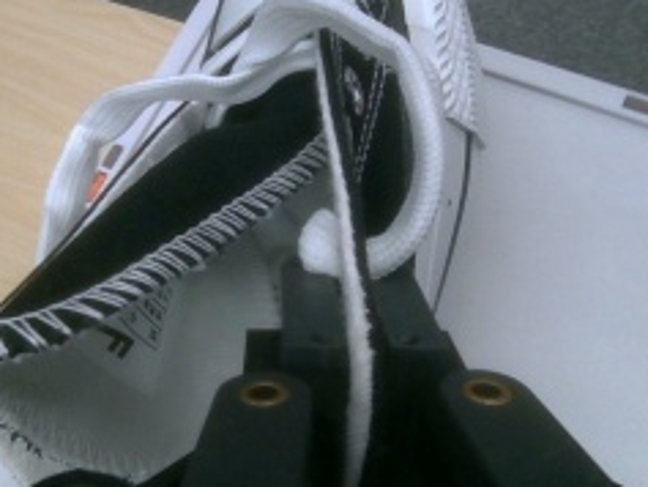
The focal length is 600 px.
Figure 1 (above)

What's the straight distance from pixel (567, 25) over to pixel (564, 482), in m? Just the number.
1.199
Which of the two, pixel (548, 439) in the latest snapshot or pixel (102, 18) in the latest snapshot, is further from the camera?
pixel (102, 18) in the latest snapshot
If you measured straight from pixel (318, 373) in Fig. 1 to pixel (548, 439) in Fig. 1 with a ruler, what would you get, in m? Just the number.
0.029
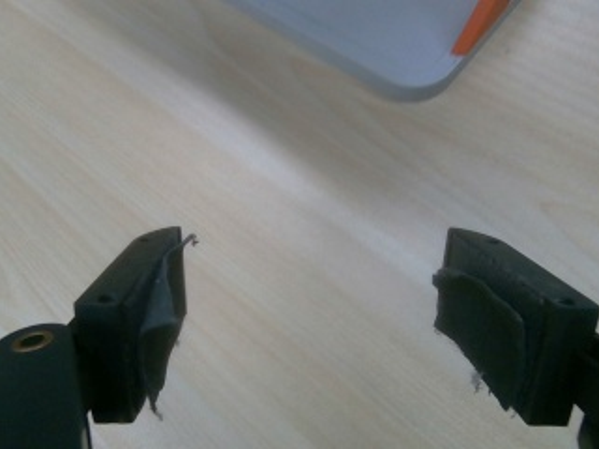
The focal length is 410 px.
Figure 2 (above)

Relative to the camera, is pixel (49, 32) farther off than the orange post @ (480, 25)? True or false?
true
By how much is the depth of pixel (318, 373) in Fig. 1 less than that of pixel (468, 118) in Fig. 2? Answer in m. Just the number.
0.127
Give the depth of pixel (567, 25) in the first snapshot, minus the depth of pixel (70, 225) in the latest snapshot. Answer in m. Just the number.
0.894
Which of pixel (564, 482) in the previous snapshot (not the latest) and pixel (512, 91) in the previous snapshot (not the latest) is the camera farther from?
pixel (512, 91) in the previous snapshot (not the latest)
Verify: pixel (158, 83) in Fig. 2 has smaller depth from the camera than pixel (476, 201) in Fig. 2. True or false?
false
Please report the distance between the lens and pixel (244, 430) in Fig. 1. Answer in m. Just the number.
0.065
